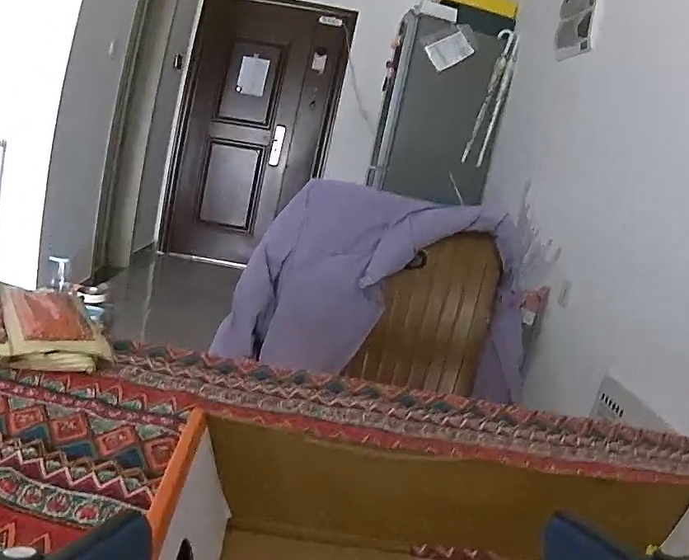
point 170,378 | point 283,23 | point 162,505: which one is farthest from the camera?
point 283,23

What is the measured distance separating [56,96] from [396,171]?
1.67 m

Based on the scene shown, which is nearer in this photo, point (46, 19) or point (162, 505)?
point (162, 505)

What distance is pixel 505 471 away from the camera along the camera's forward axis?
0.33 metres

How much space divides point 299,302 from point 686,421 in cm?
86.2

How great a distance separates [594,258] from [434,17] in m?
1.70

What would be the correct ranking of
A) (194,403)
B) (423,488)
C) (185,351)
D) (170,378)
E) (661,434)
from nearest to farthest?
1. (423,488)
2. (194,403)
3. (170,378)
4. (185,351)
5. (661,434)

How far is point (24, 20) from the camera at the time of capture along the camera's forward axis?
7.519 ft

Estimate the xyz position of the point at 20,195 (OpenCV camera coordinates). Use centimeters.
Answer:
(-142.3, -41.4, 244.6)

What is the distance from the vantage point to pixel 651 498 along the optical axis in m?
0.34

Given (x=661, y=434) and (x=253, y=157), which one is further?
(x=253, y=157)

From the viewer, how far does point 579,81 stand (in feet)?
6.80

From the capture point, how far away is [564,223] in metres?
2.04

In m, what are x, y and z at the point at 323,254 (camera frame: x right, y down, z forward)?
(-0.040, -0.049, 1.166)

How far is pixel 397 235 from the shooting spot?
3.850 feet

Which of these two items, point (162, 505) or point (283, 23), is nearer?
point (162, 505)

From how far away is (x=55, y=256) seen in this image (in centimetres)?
271.8

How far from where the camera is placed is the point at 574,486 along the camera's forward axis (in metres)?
0.34

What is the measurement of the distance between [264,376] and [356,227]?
63.4 centimetres

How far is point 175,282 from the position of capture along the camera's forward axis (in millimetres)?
3884

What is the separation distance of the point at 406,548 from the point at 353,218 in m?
0.89

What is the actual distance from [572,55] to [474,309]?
1492 millimetres

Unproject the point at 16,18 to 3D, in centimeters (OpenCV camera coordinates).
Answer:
(-143.6, -120.8, 228.5)
